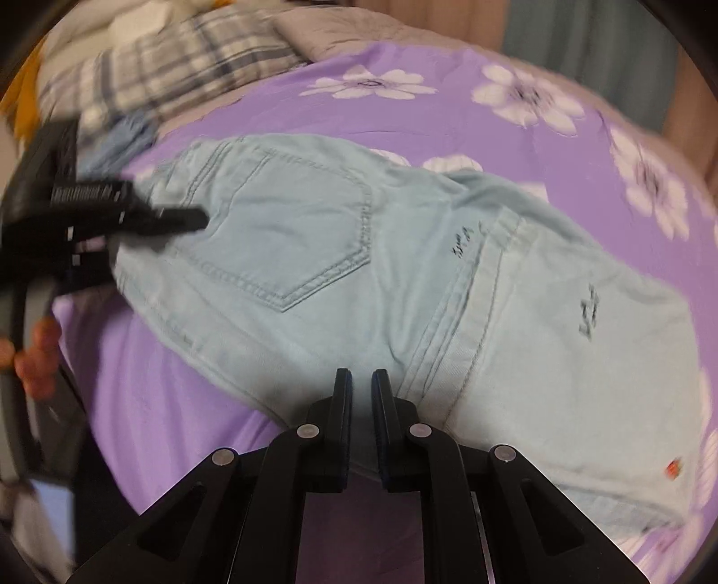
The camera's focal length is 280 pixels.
Can you tell if the point at (405, 127) is closer to the camera than the purple flowered bedspread @ (179, 404)? Reply YES or NO. -> NO
Of the point at (333, 443) and the point at (306, 307), which is a longer way from the camera? -> the point at (306, 307)
Tell me how far it is between the purple flowered bedspread @ (179, 404) and the point at (405, 127). -> ~333 mm
How far does the camera sit from the point at (237, 185)? -> ~167 mm
What's the z-distance of the point at (402, 509) from the camera? -> ~83 mm
The point at (311, 426) — depth? -> ~77 mm
Find the depth of the point at (414, 254). -> ~147 mm
